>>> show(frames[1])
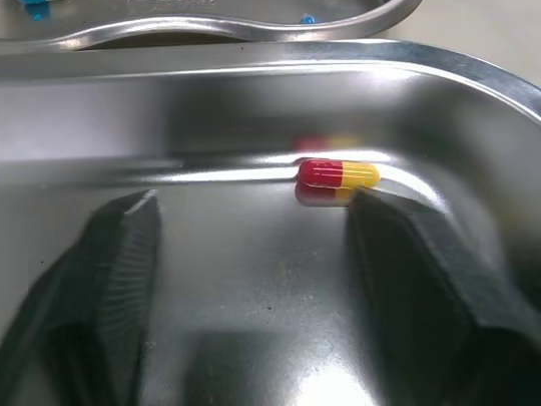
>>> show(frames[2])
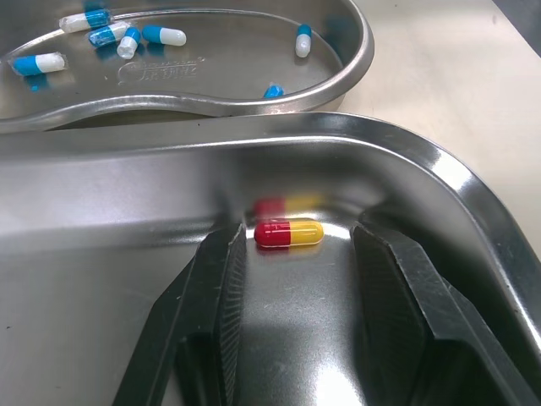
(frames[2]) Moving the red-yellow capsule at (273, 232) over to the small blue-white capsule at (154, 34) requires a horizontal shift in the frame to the left.
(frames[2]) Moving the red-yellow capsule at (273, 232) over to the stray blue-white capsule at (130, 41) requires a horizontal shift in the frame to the left.
